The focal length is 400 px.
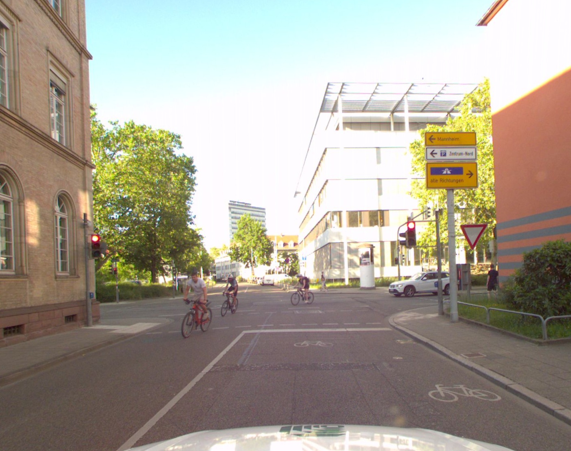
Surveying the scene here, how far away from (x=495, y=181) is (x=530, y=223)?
115 inches

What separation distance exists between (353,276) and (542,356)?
40.7m

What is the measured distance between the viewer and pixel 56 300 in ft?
41.5

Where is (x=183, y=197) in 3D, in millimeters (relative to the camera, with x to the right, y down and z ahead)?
(-8589, -2267, 35007)

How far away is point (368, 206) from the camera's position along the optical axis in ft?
156

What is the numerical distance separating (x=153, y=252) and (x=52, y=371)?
38209 mm

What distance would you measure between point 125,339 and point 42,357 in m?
3.14

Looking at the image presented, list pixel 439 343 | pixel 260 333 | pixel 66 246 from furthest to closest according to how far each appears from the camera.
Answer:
pixel 66 246 > pixel 260 333 > pixel 439 343

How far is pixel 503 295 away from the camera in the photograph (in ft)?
36.5

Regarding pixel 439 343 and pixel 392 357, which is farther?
pixel 439 343

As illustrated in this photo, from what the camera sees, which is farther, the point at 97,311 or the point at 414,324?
the point at 97,311

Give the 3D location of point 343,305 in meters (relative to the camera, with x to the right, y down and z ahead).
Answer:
(2.88, 3.85, 18.82)

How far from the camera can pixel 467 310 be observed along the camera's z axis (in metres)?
11.3

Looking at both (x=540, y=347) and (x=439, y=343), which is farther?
(x=439, y=343)

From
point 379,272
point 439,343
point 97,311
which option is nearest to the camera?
point 439,343

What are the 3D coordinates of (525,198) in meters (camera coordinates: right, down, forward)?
(9.28, -1.00, 14.91)

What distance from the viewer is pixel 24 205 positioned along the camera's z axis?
37.7 ft

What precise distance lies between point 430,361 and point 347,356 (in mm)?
1536

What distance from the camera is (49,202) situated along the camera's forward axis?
1280 cm

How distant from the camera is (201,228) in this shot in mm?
66180

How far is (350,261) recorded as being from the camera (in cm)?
4684

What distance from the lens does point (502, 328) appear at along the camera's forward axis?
340 inches

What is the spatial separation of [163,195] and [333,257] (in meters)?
21.2
